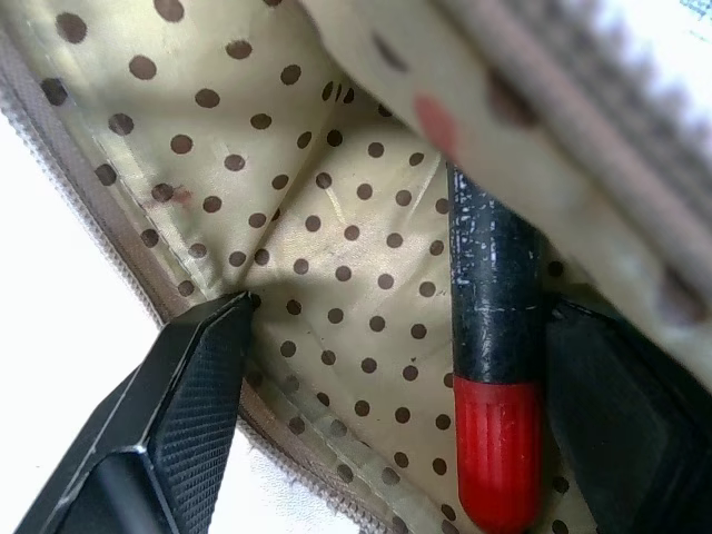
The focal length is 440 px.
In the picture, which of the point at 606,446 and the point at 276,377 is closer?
the point at 606,446

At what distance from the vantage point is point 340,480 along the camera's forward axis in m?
0.10

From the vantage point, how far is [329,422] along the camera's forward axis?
9.9 centimetres

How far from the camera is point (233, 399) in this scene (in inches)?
3.29

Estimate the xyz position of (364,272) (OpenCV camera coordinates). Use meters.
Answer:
(0.003, 0.002, 0.097)

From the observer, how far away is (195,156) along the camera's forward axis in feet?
0.29

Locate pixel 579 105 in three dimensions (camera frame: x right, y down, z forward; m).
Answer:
(0.031, -0.022, 0.060)

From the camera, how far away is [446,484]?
0.321 ft

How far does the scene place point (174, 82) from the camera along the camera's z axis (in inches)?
3.04

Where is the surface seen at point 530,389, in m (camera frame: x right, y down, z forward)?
(0.036, 0.025, 0.087)

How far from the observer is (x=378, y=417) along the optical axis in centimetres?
9.8

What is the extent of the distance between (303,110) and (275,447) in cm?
7.1

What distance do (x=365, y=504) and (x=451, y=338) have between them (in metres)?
0.04

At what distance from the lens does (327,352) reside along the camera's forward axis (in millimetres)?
99

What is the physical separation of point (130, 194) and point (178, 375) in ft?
0.13

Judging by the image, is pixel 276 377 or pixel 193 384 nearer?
pixel 193 384

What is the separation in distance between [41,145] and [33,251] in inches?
1.30

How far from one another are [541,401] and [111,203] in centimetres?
9.2

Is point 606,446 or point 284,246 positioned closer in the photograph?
point 606,446

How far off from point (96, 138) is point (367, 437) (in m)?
0.08

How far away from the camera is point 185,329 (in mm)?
74
